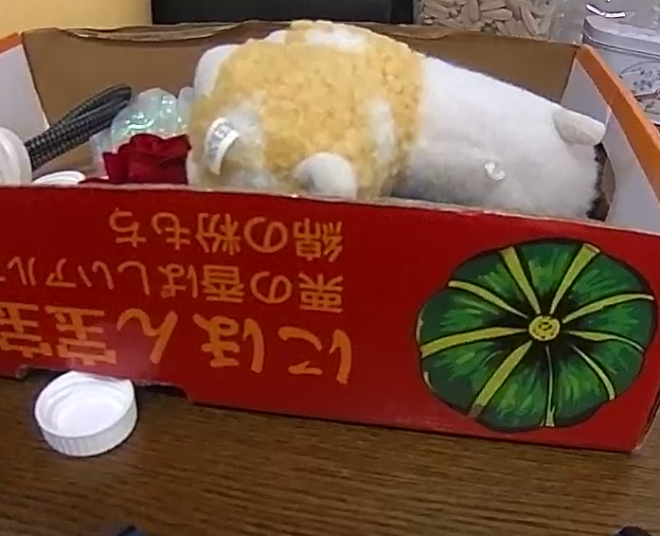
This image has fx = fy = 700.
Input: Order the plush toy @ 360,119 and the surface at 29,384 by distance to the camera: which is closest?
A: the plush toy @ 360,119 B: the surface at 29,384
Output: A: the plush toy @ 360,119
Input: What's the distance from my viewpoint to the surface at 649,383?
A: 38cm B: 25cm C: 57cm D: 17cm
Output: D: 17cm
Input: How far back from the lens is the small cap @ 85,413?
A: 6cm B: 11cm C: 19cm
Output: C: 19cm
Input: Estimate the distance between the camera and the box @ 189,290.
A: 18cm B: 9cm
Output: A: 18cm
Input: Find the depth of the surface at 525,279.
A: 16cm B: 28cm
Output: A: 16cm
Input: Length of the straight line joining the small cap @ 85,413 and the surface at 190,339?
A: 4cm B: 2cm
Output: A: 4cm
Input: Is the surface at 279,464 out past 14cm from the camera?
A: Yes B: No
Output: A: Yes
